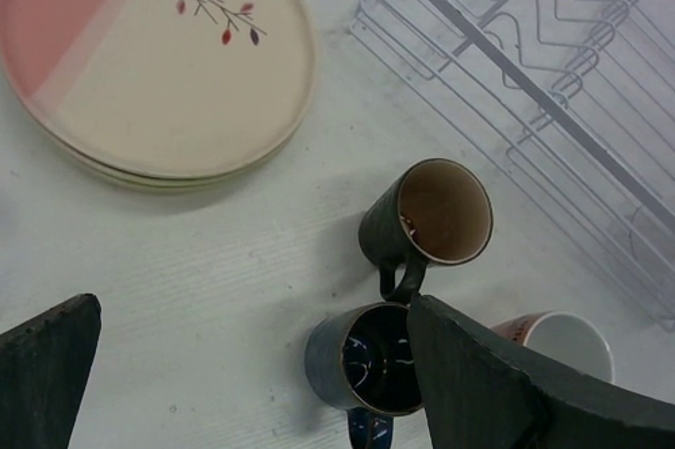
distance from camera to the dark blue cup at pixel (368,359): 34.0 cm
